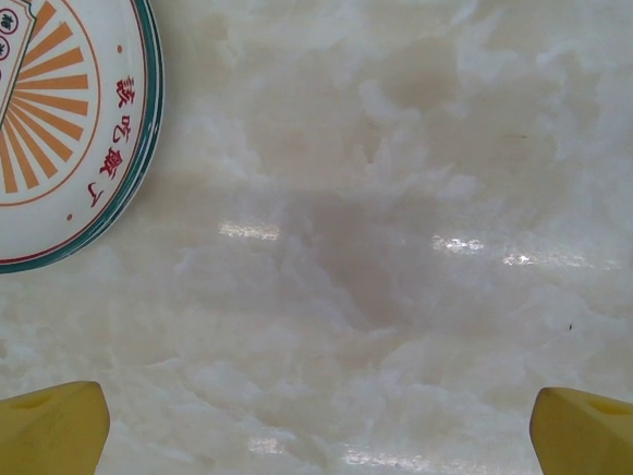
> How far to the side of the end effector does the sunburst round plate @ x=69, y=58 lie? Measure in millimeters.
Left by 129 millimeters.
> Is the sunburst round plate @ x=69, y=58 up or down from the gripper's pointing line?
Up.
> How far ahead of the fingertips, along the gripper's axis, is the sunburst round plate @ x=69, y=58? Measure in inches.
7 inches.
